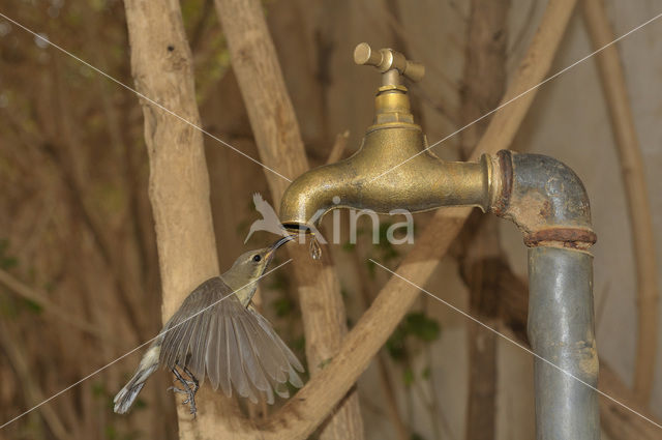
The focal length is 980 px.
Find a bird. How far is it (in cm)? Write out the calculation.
Pixel: (220, 341)
Opposite edges: (119, 413), (293, 235)
Apparent size = √((293 - 119)² + (413 - 235)²) = 249 px
Physical size ≈ 9.9 cm
Depth = focal length × physical size / apparent size = 980 × 9.9 / 249 = 39.0 cm
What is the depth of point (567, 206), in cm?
38.0
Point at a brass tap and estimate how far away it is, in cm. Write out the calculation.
Pixel: (388, 160)
Opposite edges: (280, 214), (487, 158)
Apparent size = √((487 - 280)² + (214 - 158)²) = 214 px
Physical size ≈ 8.5 cm
Depth = focal length × physical size / apparent size = 980 × 8.5 / 214 = 38.9 cm
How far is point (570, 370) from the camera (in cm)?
37.8
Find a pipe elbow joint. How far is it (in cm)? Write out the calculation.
Pixel: (543, 200)
Opposite edges: (495, 156), (591, 244)
Apparent size = √((591 - 495)² + (244 - 156)²) = 130 px
Physical size ≈ 5.1 cm
Depth = focal length × physical size / apparent size = 980 × 5.1 / 130 = 38.4 cm
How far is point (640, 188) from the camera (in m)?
0.537
